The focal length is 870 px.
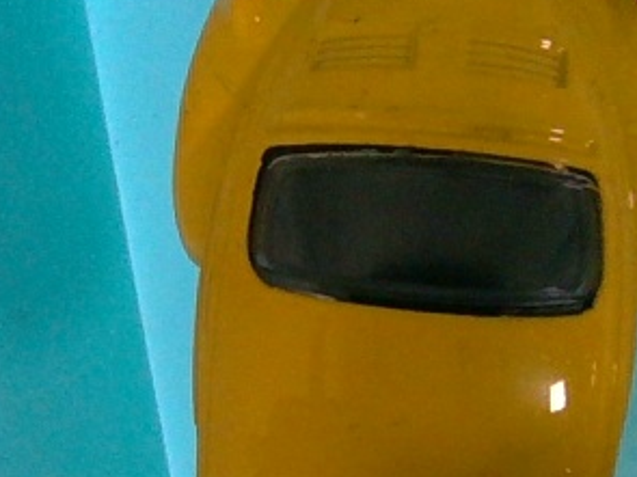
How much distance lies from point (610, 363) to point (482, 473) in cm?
1.3

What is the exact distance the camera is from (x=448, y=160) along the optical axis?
6.6cm

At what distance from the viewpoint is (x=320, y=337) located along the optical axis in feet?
0.22

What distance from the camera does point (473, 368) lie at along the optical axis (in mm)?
65

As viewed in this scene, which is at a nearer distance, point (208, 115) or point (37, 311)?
point (208, 115)

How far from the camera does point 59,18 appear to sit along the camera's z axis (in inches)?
9.82

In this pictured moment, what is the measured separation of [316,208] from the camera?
6.7 centimetres

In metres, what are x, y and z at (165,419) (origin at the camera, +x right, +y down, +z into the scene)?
(-0.048, 0.056, 0.263)

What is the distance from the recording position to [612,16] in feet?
0.25

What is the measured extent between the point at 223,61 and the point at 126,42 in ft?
0.62

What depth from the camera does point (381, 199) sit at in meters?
0.07

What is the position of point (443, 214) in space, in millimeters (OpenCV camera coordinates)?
(9, -2, 66)

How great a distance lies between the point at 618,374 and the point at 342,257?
0.077 feet

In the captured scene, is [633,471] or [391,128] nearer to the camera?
[391,128]

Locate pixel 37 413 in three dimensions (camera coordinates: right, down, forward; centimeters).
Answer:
(-7.3, 4.5, 21.7)

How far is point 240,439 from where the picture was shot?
6.8 cm

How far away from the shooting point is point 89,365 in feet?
0.78
